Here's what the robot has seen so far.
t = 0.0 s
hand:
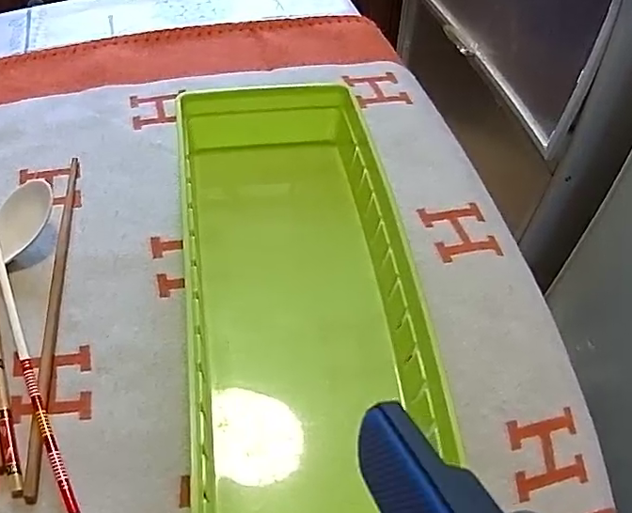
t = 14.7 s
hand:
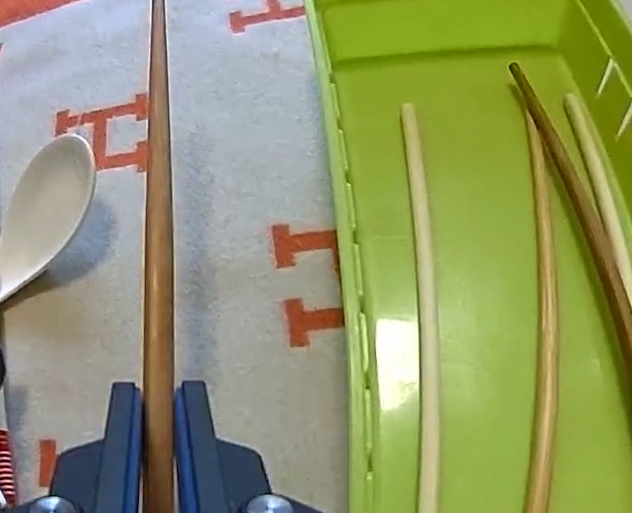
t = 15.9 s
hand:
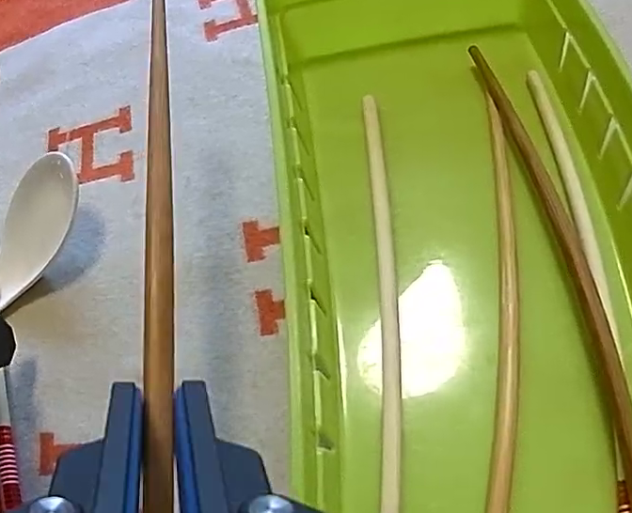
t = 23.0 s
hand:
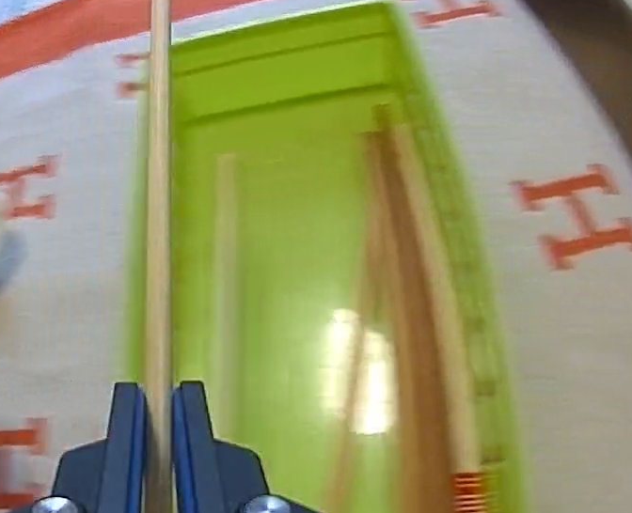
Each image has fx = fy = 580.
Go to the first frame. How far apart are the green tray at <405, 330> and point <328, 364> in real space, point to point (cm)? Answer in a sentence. Measured in 3D, the distance from the green tray at <405, 330> to point <328, 364> is 4.5 cm.
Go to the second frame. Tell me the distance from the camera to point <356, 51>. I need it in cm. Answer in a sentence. Measured from the camera, point <356, 51> is 22.5 cm away.
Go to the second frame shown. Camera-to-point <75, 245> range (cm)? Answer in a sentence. The depth at point <75, 245> is 20.5 cm.
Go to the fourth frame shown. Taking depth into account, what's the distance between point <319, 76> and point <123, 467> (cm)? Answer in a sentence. From point <319, 76> to point <123, 467> it is 22.0 cm.
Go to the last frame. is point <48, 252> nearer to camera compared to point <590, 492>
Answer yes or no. No
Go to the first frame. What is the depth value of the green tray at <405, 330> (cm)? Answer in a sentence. The distance from the camera to the green tray at <405, 330> is 29.8 cm.
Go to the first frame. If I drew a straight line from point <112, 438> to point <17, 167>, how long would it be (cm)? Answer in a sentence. Point <112, 438> and point <17, 167> sit about 22.2 cm from each other.
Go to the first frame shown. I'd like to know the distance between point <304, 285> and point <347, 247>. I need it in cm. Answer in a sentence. In the real scene, point <304, 285> and point <347, 247> are separated by 3.9 cm, point to point.
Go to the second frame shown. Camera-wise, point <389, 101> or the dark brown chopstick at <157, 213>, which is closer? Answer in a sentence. Between point <389, 101> and the dark brown chopstick at <157, 213>, the lens is nearest to the dark brown chopstick at <157, 213>.
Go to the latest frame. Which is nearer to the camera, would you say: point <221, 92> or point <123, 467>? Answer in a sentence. Of point <221, 92> and point <123, 467>, the one in front from the camera's view is point <123, 467>.
